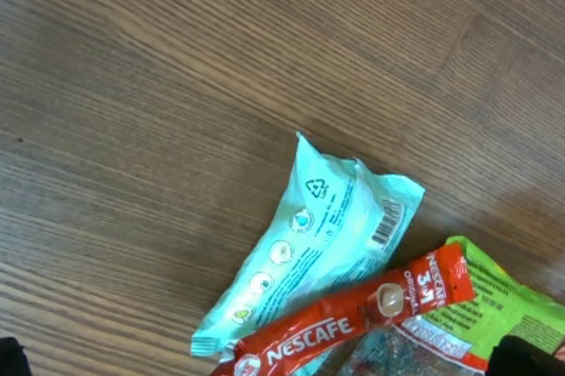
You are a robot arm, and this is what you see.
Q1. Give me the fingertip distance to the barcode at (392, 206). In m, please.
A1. About 0.165 m

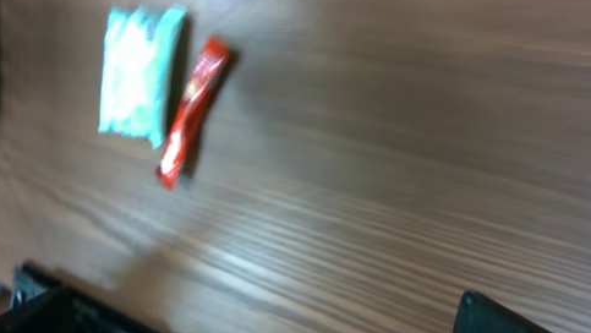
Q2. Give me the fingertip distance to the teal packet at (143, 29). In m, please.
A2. About 0.339 m

